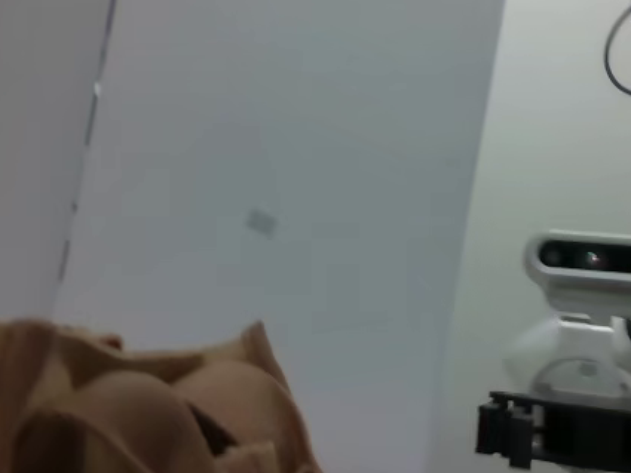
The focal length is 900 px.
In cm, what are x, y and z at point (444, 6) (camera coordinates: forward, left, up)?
(89.0, -12.8, 22.8)

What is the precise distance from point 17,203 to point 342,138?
1.026 feet

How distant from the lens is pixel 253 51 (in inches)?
35.54

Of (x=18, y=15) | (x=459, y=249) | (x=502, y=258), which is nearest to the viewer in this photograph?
(x=18, y=15)

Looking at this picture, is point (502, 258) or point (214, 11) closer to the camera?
point (214, 11)

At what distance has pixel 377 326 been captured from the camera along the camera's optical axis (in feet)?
2.894

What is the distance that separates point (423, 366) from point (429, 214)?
0.484ft

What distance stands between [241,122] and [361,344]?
251 millimetres

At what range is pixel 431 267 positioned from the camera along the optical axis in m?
0.881

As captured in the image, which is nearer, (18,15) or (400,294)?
(18,15)

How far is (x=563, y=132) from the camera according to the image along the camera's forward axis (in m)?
1.731

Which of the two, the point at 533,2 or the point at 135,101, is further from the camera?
the point at 533,2

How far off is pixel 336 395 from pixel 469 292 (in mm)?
883

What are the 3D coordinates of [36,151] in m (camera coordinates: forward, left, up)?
(0.829, 0.257, 0.078)

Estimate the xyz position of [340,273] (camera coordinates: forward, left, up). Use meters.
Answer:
(0.887, -0.025, -0.036)

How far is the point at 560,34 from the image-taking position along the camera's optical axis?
1768mm

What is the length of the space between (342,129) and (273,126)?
6.8 cm

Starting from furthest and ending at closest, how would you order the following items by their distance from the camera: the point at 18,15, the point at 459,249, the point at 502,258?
the point at 502,258, the point at 459,249, the point at 18,15

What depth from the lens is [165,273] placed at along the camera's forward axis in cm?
90.1

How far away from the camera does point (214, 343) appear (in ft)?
2.943

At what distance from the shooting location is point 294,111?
89.7 centimetres

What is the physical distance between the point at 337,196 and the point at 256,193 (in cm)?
8.1

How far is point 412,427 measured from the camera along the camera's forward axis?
876 millimetres
